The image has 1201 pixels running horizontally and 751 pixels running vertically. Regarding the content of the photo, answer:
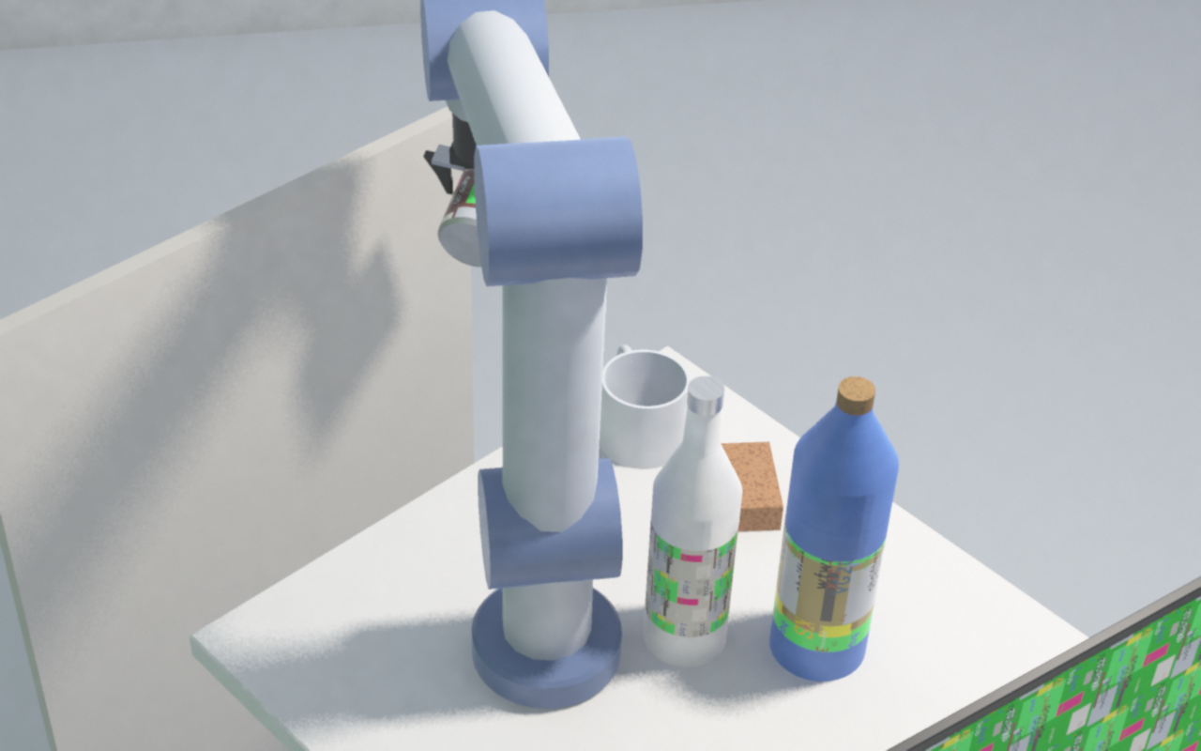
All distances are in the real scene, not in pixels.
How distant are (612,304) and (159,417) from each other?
4.700 feet

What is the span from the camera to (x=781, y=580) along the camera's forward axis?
5.714 ft

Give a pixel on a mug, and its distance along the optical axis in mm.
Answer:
(640, 425), 1939 mm

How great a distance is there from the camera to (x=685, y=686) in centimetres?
177.1

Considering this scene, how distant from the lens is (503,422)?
1.597m

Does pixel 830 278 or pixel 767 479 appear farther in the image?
pixel 830 278

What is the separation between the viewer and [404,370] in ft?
7.814

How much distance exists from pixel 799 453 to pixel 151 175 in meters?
2.323

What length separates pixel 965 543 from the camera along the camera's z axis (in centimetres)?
305.3

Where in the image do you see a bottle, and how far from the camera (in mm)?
(692,538), 1680 mm

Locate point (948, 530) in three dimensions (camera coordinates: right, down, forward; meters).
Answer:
(0.535, 0.239, 3.072)

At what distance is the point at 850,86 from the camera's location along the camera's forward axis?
3999 mm

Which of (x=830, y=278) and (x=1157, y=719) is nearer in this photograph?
(x=1157, y=719)

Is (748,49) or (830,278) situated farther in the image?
(748,49)

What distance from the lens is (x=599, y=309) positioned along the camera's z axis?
1.498m

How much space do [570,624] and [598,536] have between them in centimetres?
11.7

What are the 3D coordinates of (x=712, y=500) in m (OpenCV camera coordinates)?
(0.093, 0.104, 1.662)

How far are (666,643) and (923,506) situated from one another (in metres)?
1.408

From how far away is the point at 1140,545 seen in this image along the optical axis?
120.48 inches
